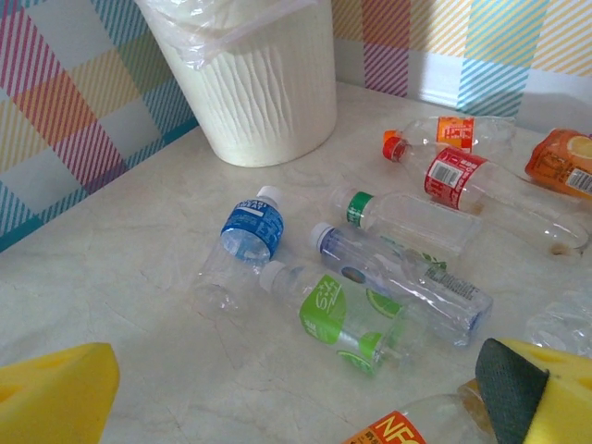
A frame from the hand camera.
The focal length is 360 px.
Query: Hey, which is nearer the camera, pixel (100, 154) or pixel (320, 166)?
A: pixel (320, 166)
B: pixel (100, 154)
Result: A
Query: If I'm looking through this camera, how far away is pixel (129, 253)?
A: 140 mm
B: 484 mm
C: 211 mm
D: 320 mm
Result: B
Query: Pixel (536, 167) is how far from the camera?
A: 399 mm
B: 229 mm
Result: A
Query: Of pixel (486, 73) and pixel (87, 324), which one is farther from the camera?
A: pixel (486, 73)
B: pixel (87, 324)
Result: A
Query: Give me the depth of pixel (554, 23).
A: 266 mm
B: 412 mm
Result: B
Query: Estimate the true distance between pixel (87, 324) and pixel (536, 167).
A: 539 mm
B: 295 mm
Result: A
